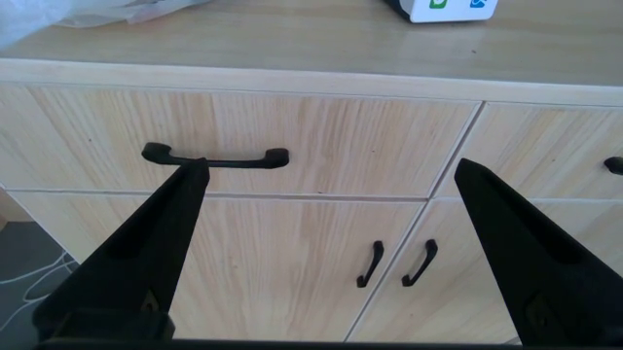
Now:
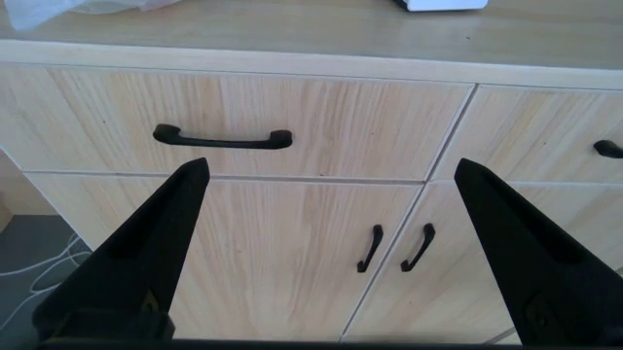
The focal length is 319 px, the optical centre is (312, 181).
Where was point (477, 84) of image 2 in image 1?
[484, 101]
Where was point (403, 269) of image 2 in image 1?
[404, 284]
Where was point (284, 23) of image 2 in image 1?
[280, 37]
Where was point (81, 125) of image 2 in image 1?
[65, 144]
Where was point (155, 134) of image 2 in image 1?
[144, 153]
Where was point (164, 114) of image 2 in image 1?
[154, 132]
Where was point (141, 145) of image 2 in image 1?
[130, 163]
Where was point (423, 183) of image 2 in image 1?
[426, 200]
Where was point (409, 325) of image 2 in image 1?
[409, 336]
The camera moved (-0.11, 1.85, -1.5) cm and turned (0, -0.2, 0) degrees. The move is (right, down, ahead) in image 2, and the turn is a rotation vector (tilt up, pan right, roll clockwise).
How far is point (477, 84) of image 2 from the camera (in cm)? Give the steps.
In image 1: (484, 101)
Lens distortion: small
Corrected for the turn = (484, 101) rotated by (0, 0.2, 0) degrees = (485, 101)
Parallax in y = 101 - 84 = 17 px
Pixels from centre = 101 - 181 = -80 px
Depth = (focal length × move down - pixels from centre × move ahead) / parallax = (319 × 1.85 - (-80) × (-1.5)) / 17 = (590.15 - 120) / 17 = 470.15 / 17 = 27.7 cm
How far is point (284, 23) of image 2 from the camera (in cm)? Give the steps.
In image 1: (280, 37)
Lens distortion: small
Corrected for the turn = (280, 37) rotated by (0, 0.2, 0) degrees = (281, 37)
Parallax in y = 37 - 23 = 14 px
Pixels from centre = 37 - 181 = -144 px
Depth = (focal length × move down - pixels from centre × move ahead) / parallax = (319 × 1.85 - (-144) × (-1.5)) / 14 = (590.15 - 216) / 14 = 374.15 / 14 = 26.7 cm
